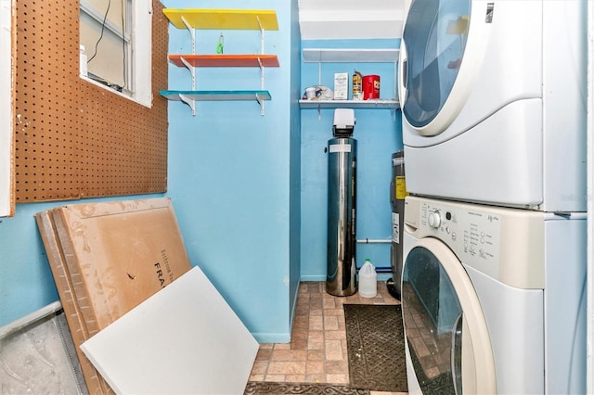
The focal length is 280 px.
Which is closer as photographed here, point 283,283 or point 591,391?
point 591,391

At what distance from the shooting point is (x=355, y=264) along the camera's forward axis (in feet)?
8.13

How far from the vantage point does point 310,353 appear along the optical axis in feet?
5.35

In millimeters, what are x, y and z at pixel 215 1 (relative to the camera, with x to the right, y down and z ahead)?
(-473, -1144, 1623)

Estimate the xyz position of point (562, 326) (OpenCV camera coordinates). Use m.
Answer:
(0.51, 0.25, 0.53)

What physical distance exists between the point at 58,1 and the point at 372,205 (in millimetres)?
2540

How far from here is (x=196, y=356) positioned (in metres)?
1.18

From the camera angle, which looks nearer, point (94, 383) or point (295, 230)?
point (94, 383)

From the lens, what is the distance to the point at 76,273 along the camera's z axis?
0.94m

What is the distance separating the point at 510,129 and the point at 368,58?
2.43 m

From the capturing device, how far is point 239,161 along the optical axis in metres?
1.68

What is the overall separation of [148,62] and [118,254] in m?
1.03

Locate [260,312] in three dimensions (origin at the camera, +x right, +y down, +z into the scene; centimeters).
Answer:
(-23, 71, 172)

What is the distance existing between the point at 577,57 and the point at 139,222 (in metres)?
1.54

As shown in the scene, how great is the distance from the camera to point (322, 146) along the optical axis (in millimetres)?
2779

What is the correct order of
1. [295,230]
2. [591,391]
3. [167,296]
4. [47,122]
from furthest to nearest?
[295,230] > [167,296] > [47,122] > [591,391]

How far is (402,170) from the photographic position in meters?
2.29

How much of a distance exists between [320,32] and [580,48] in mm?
2516

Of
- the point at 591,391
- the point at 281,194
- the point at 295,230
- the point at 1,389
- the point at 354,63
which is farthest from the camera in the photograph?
the point at 354,63

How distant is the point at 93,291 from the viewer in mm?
958

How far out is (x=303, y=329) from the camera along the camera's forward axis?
1.89 m

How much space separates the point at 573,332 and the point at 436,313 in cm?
31

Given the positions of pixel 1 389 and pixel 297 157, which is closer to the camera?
pixel 1 389
